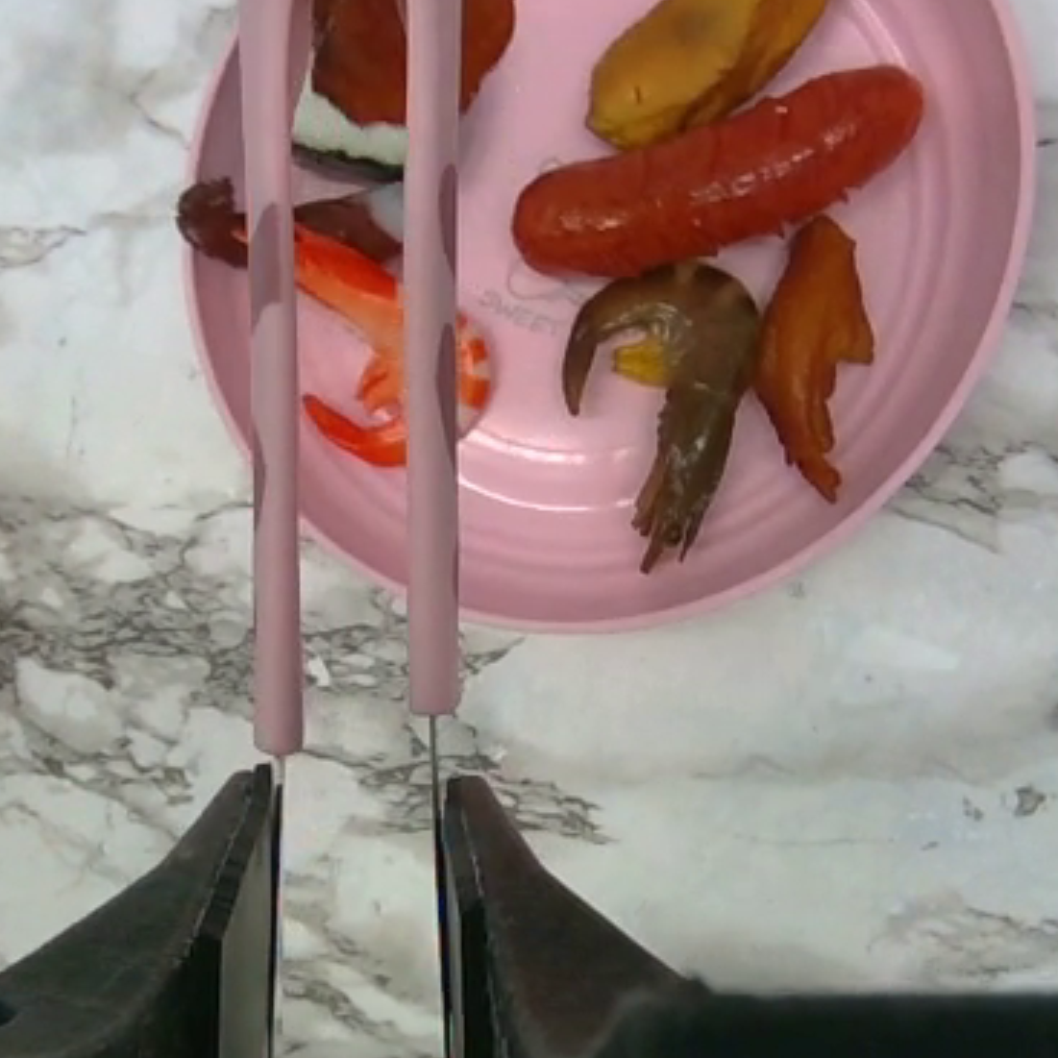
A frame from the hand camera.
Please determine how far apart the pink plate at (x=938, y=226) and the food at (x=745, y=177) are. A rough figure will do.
~47 mm
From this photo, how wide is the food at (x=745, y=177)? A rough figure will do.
~26 mm
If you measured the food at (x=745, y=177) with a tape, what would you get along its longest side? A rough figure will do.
~92 mm
